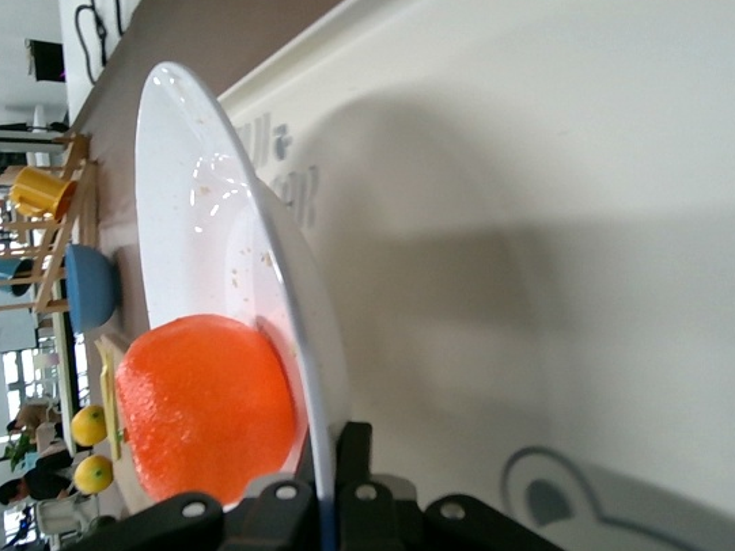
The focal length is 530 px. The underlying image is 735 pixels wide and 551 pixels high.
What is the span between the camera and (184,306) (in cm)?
26.8

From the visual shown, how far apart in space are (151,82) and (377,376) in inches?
5.62

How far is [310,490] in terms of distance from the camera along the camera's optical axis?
12.1cm

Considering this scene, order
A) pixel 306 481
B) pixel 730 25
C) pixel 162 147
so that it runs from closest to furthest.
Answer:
1. pixel 730 25
2. pixel 306 481
3. pixel 162 147

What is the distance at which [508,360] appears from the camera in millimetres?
152

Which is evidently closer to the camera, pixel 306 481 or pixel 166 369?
pixel 306 481

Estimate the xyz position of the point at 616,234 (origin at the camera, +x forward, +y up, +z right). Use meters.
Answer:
(0.122, 0.010, 0.058)

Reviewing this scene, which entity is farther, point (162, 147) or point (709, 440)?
point (162, 147)

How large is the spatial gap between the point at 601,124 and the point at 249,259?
0.490 ft

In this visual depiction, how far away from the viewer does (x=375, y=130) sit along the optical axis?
19.7 cm

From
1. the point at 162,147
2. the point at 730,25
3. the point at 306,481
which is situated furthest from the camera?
the point at 162,147

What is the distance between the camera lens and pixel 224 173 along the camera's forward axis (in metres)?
0.218

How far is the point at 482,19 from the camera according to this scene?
0.493 ft

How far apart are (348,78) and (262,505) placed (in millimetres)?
161

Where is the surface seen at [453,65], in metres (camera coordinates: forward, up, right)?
(0.161, 0.065, 0.027)

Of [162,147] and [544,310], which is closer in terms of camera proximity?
[544,310]

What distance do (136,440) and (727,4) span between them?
0.202 metres

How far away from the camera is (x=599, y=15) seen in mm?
121

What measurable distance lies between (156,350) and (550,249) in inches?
5.38

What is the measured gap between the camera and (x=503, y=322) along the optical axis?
15.3cm

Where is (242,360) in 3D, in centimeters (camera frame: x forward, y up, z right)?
(18.9, -3.0, -4.4)

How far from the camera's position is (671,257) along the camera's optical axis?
0.112 m
